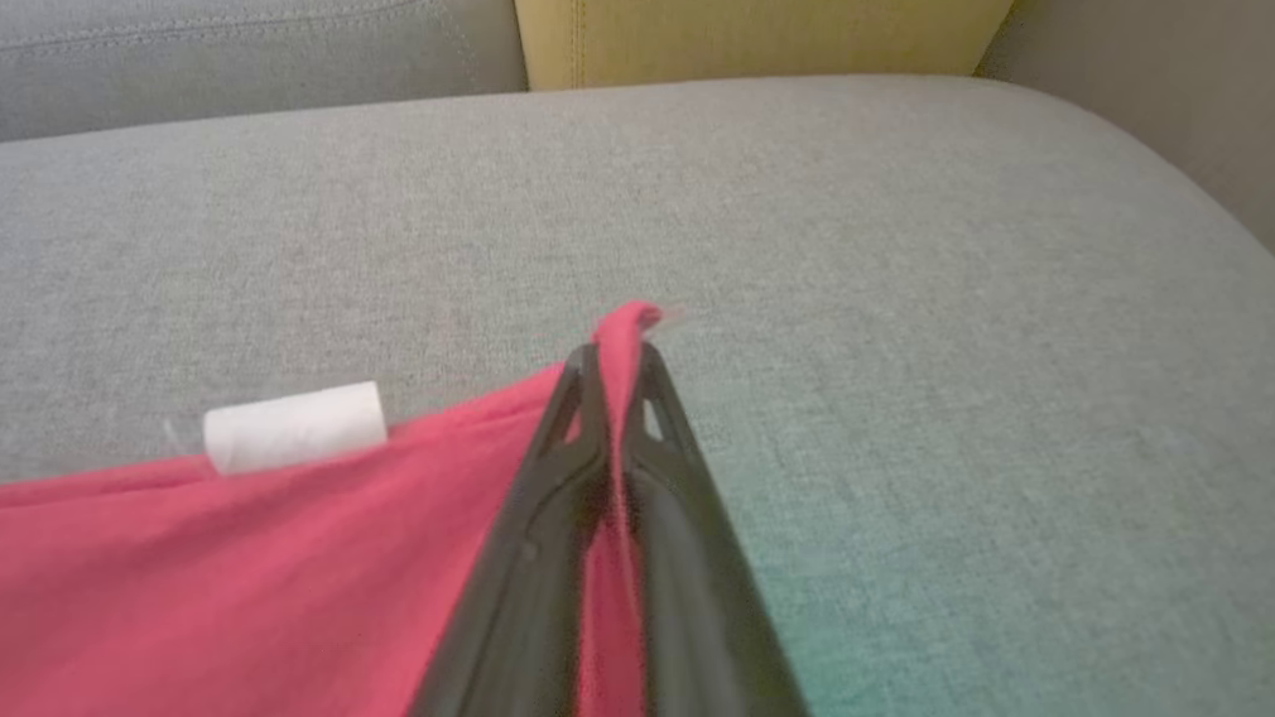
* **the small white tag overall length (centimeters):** 4.1
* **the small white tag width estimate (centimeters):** 1.7
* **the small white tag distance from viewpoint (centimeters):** 15.1
